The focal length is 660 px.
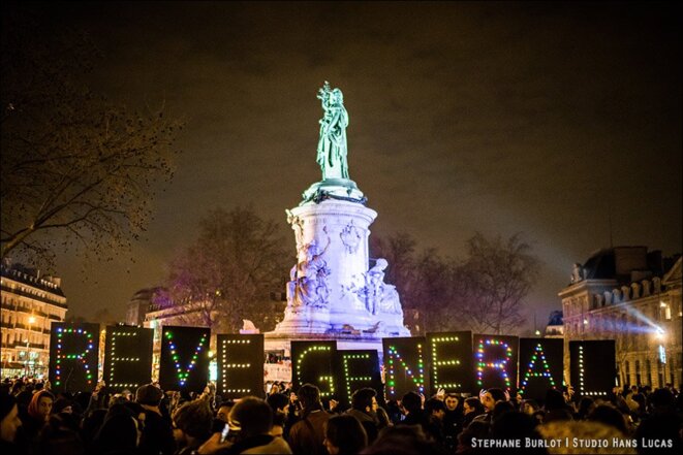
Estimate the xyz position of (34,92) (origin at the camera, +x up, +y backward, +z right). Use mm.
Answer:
(3145, -15344, -7131)

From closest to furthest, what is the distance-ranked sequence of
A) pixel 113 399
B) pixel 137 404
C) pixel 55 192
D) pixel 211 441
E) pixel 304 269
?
pixel 211 441, pixel 137 404, pixel 113 399, pixel 55 192, pixel 304 269

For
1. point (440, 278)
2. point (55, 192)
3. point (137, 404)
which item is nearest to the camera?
point (137, 404)

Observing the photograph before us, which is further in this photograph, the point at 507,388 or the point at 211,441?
the point at 507,388

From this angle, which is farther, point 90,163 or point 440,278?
point 440,278

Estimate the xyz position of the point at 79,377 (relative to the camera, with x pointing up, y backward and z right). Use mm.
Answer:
(-2815, -12406, -4931)

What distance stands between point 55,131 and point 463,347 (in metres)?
10.6

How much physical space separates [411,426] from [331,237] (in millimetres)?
26887

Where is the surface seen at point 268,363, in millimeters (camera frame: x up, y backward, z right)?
(-5906, -28594, -3177)

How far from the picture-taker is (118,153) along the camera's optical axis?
53.7 feet

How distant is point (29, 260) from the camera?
16.4 m

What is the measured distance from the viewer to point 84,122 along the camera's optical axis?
15945mm

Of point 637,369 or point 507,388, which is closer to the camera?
point 507,388

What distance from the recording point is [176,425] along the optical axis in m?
7.00

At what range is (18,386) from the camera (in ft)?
45.5

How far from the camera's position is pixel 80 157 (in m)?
15.9

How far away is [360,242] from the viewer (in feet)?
106

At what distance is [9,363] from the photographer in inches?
2682

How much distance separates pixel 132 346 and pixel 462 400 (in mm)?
6039

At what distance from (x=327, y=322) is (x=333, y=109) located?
11206 mm

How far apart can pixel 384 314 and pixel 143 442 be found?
83.7 ft

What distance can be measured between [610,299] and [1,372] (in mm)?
61177

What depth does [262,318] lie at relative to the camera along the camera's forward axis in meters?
54.0
